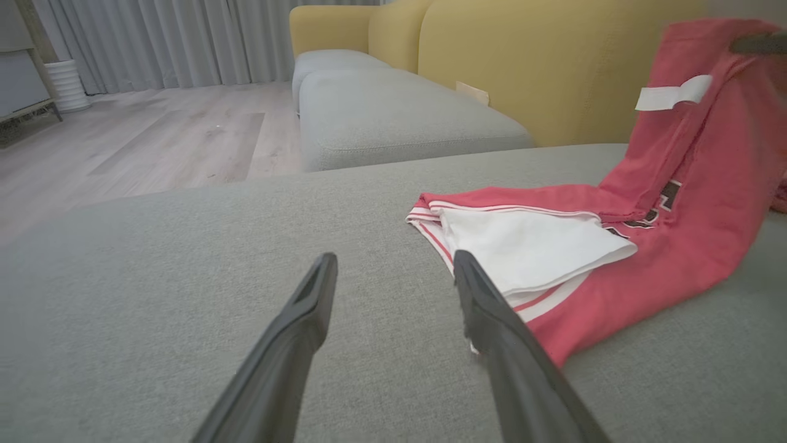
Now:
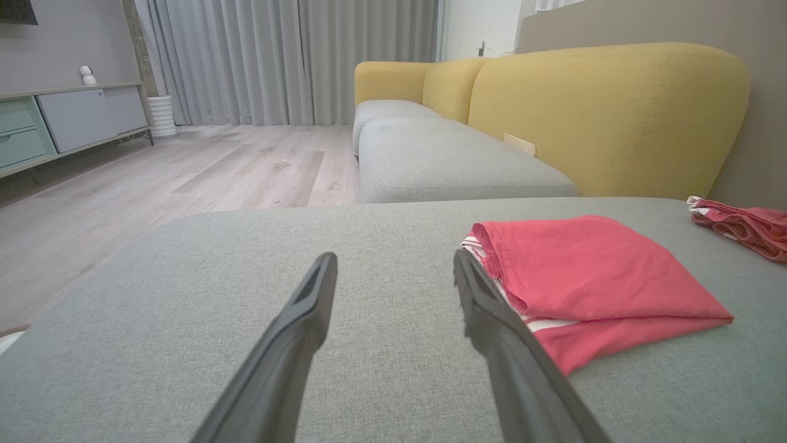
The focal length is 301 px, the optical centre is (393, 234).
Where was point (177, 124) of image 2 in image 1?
[89, 94]
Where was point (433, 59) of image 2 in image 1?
[376, 2]
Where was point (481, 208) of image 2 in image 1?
[431, 170]
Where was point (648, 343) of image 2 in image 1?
[628, 324]
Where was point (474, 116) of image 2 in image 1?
[423, 64]
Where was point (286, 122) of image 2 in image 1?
[219, 81]
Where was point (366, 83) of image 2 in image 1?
[303, 31]
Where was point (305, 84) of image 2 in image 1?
[234, 36]
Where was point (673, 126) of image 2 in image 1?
[631, 64]
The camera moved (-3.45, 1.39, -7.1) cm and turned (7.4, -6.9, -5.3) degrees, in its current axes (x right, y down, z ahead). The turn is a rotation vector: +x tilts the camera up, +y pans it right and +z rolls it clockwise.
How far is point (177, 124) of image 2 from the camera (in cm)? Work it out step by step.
In image 1: (89, 94)
Lens distortion: too large to triangulate
Estimated depth ≈ 344.4 cm
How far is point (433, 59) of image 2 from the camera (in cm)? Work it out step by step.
In image 1: (376, 2)
Lens distortion: small
With the camera's turn undone = (376, 2) rotated by (-7.4, 6.9, 5.3) degrees = (430, 59)
Shift in x = 430 − 433 = -3 px, too small to triangulate
Estimated depth ≈ 345.3 cm
